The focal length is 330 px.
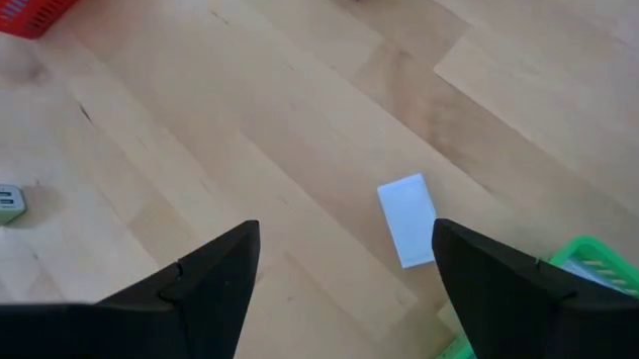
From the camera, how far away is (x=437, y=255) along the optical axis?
0.342 ft

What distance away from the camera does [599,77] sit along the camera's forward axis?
234mm

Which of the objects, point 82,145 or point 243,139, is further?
point 82,145

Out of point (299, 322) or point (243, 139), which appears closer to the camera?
point (299, 322)

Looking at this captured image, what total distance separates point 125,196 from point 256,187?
0.136m

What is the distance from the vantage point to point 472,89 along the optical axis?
253 mm

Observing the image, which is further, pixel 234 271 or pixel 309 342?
pixel 309 342

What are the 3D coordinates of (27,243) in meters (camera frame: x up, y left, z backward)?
(-0.066, 0.302, -0.336)

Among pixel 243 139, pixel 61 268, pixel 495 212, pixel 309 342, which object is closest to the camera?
pixel 495 212

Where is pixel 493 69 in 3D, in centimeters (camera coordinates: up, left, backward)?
(8.5, -13.4, -25.1)

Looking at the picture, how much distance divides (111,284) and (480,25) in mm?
395

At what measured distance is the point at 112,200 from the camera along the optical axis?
1.043 feet

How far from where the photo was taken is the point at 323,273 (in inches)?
10.37

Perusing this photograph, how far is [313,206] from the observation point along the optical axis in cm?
27.2

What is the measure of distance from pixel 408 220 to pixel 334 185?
6.6cm

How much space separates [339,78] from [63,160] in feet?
0.974

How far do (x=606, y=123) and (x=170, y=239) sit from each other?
1.174 ft

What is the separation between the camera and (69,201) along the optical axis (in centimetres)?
33.0

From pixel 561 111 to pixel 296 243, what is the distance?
0.223 metres

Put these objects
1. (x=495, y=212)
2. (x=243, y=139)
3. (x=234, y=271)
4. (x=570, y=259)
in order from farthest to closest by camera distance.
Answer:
1. (x=243, y=139)
2. (x=495, y=212)
3. (x=570, y=259)
4. (x=234, y=271)

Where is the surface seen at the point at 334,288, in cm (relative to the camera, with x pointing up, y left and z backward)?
(-8.6, -1.2, -26.0)

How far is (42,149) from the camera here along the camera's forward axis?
0.346 metres

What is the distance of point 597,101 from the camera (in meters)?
0.232
